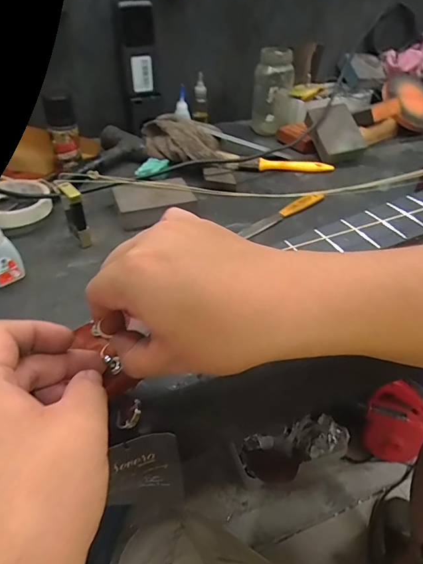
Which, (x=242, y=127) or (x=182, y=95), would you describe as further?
(x=242, y=127)

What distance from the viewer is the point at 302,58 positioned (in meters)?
0.738

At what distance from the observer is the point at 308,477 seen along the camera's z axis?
3.167 feet

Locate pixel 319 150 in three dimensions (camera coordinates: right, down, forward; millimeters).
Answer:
(181, -220, 647)

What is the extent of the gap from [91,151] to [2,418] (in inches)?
22.79

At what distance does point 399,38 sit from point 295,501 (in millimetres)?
1094

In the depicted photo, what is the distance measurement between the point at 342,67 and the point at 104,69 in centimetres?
48.6

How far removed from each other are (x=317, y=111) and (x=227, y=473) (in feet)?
2.667

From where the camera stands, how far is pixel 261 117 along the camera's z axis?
29.55 inches

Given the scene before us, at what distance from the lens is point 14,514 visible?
5.54 inches

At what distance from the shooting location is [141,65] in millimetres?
614

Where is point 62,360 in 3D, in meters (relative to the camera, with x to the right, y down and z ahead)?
(-0.092, 0.048, 0.234)

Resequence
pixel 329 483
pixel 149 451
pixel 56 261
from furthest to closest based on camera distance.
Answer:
pixel 329 483
pixel 56 261
pixel 149 451

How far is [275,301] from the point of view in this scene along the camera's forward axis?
0.654 feet

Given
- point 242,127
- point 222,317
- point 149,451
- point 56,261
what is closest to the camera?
point 222,317

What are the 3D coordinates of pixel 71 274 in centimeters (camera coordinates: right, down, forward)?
(-15.4, -0.8, 41.9)

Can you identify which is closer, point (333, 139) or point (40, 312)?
point (40, 312)

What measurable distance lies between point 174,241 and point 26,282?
0.261 metres

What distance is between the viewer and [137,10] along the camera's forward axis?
1.891 feet

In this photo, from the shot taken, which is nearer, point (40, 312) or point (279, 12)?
point (40, 312)

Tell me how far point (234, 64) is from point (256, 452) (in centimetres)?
84.6

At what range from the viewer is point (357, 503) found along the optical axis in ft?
3.101

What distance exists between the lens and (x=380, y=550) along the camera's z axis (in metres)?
0.893
